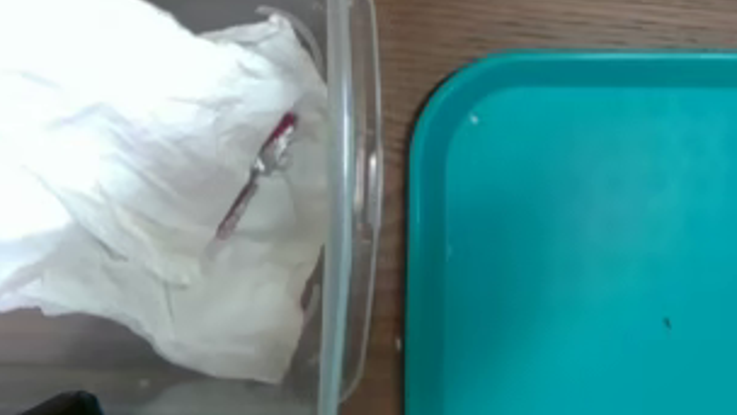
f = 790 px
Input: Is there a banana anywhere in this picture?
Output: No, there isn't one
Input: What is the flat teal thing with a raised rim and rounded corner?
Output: A tray
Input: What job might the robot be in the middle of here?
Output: Possibly sorting or clearing away items
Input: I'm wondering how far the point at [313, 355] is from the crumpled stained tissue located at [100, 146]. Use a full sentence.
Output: The straight-line distance between the crumpled stained tissue located at [100, 146] and the point at [313, 355] is 5 in.
